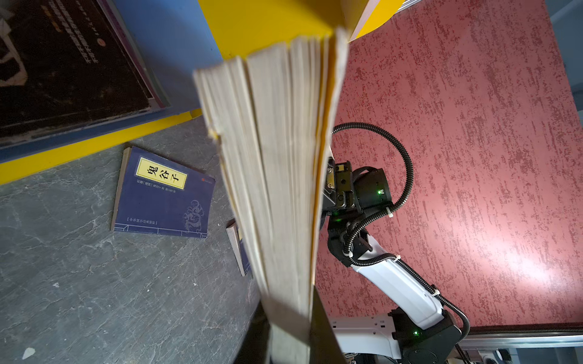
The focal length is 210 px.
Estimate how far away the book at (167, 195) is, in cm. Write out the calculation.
Actual span: about 18.1 cm
Edges: (117, 187), (210, 202)
Span in the image = sqrt((210 - 117)^2 + (202 - 187)^2) = 94 px
Distance from the camera = focal length * actual span / span in the image = 210 * 18.1 / 94 = 40.4 cm
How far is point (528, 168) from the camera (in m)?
0.59
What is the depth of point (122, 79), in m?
0.22
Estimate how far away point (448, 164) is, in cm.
65.1
